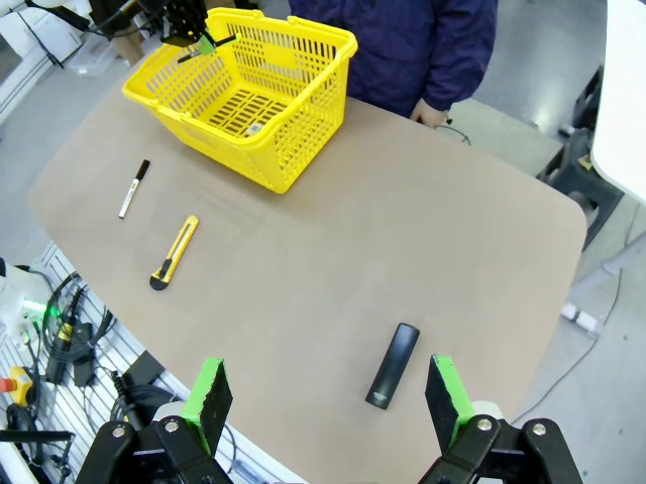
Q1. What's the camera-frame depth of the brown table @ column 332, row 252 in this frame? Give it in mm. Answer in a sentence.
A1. It's roughly 563 millimeters from the lens.

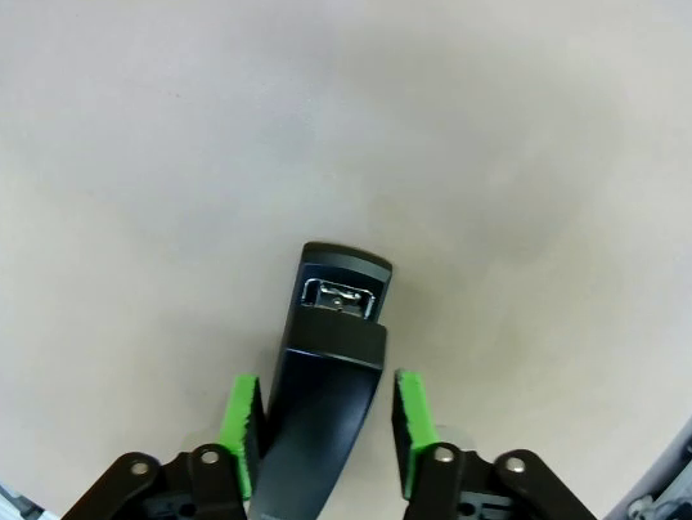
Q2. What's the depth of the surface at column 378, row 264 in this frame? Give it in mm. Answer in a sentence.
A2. It's roughly 163 millimeters from the lens.

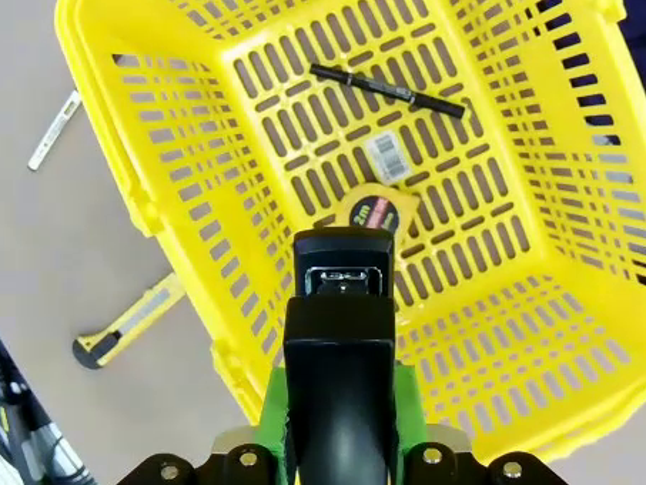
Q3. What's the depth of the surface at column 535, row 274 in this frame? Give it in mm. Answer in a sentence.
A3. It's roughly 408 millimeters from the lens.

